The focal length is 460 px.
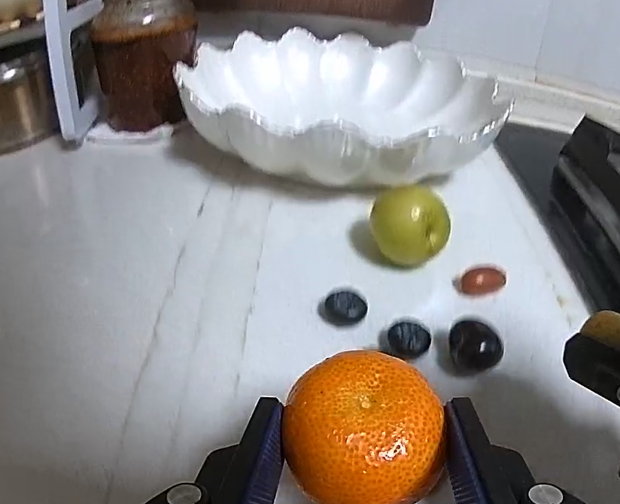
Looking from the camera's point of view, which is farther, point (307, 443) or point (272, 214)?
point (272, 214)

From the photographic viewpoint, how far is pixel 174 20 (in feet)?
1.19

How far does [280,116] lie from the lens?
437 mm

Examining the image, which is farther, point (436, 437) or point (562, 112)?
point (562, 112)

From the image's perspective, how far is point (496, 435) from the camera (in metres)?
0.19

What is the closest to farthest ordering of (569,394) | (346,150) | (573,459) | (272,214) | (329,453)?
(329,453)
(573,459)
(569,394)
(346,150)
(272,214)

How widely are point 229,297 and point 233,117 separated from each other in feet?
0.37

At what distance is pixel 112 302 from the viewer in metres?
0.24

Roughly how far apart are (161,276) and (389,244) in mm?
134

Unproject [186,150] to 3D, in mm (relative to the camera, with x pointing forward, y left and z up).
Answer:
(388, 108, 89)

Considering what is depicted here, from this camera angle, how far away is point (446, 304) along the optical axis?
0.835 feet

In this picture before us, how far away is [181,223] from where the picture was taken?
305mm

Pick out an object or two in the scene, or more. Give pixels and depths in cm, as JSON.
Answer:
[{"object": "shell bowl", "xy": [347, 103], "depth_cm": 46.8}, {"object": "orange", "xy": [366, 431], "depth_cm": 9.8}, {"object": "table", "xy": [31, 321], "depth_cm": 23.0}]

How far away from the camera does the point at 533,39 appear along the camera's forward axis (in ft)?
1.55

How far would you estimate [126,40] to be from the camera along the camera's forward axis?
0.35m

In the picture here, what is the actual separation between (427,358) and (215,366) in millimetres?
105

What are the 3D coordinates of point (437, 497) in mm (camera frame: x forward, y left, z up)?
(165, -50, -100)

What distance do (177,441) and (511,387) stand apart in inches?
6.35
